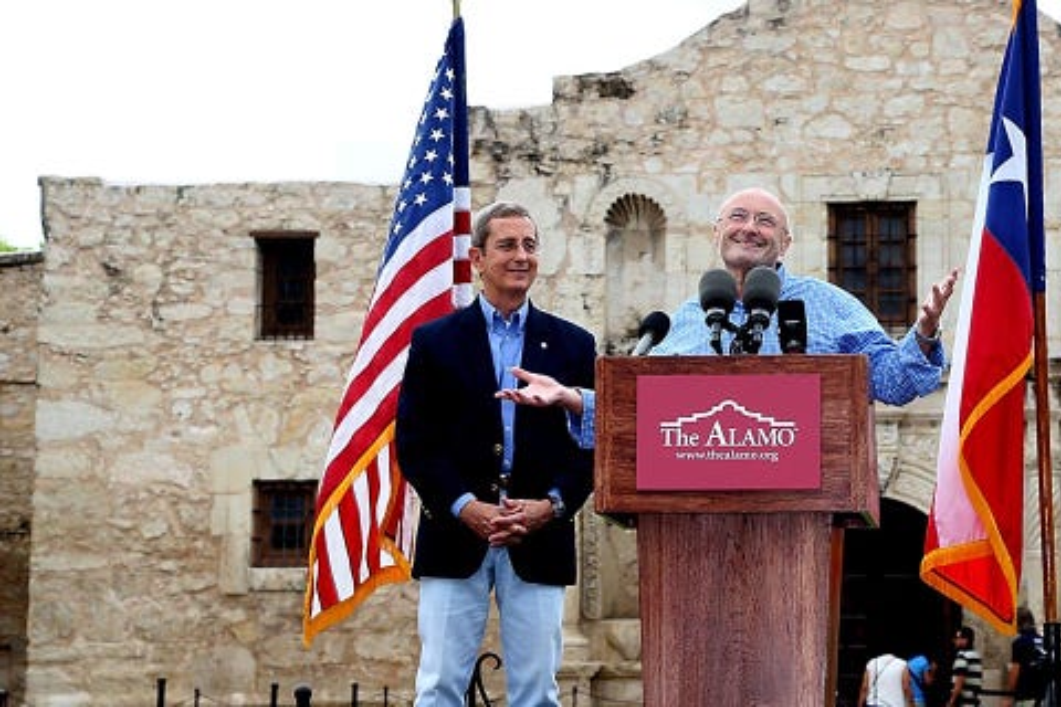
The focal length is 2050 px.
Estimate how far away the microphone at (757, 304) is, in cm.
564.5
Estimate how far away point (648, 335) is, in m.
6.264
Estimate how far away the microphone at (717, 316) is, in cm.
566.0
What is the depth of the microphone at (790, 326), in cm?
575.4
